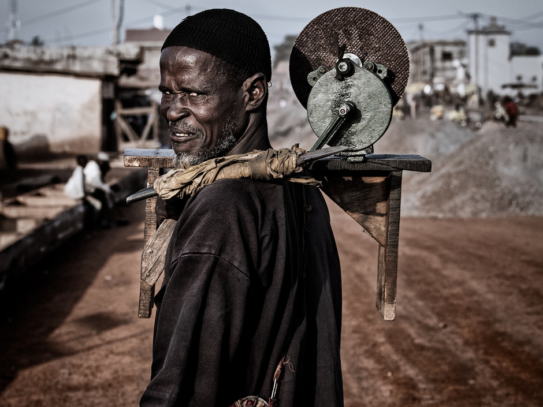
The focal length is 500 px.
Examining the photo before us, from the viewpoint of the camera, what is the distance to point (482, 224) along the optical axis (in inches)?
467

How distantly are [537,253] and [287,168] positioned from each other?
9.36 meters

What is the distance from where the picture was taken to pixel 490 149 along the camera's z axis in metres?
14.6

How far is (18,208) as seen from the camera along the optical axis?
1013cm

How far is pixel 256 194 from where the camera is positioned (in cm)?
129

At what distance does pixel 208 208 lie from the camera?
3.96 ft

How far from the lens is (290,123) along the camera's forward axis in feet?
115

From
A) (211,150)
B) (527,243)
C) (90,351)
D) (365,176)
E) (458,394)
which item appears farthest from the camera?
(527,243)

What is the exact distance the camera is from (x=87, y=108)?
1908cm

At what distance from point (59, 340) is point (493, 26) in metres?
41.3

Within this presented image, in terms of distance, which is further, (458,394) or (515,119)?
(515,119)

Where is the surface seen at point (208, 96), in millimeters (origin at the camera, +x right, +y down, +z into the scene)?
(-176, -302, 1405)

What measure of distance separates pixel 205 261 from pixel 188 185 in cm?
26

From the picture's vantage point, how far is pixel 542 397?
4566mm

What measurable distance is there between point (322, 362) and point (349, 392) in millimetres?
3393

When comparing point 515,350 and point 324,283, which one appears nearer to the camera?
point 324,283

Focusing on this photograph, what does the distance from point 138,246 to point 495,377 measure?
6723mm

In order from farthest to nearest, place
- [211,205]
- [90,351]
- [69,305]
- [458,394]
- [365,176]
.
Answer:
[69,305]
[90,351]
[458,394]
[365,176]
[211,205]

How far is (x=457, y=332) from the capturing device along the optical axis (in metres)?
5.92

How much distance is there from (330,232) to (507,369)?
13.8 feet

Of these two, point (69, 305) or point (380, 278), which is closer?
point (380, 278)

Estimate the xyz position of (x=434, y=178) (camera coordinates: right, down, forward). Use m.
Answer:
(4.71, -0.73, 14.48)

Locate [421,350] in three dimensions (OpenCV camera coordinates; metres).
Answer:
(1.63, 1.60, 5.46)
